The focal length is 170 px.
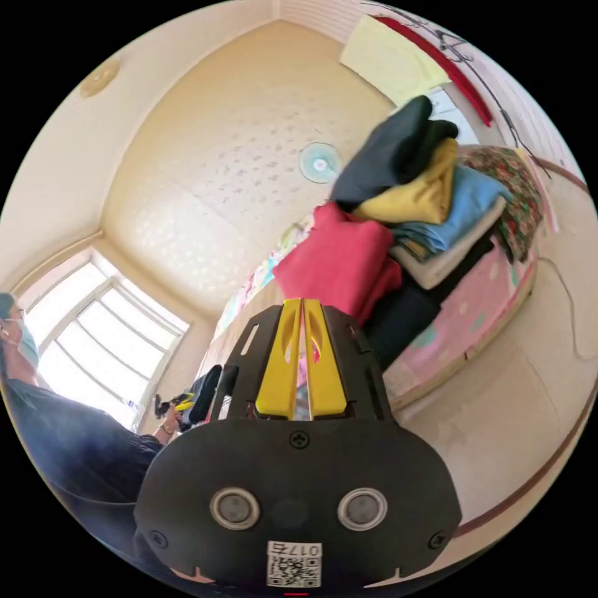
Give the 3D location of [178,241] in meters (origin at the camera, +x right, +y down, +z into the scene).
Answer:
(-1.451, -0.766, 1.698)

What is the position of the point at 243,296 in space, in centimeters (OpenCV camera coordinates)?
(-56.3, -9.8, 167.6)

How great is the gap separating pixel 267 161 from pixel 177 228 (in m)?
1.246

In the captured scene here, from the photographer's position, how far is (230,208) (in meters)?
1.550

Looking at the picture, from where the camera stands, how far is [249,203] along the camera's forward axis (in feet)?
5.050

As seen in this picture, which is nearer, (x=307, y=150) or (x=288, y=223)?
(x=307, y=150)

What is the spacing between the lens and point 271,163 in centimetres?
132.2

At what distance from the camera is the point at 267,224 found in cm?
168.1

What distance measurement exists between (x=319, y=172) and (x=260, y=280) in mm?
1073

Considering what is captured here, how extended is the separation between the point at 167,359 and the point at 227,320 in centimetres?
98.2

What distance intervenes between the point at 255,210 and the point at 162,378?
204.0cm

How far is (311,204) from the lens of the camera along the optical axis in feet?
5.169

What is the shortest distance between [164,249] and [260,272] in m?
1.352

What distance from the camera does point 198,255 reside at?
6.012 ft

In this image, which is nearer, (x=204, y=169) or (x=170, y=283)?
(x=204, y=169)

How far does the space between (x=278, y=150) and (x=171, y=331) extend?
2.524 meters

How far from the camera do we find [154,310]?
194.3 cm

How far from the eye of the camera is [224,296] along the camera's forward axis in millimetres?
2192

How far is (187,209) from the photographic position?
1.496m

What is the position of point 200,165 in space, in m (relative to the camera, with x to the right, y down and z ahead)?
(-1.003, -1.410, 1.245)
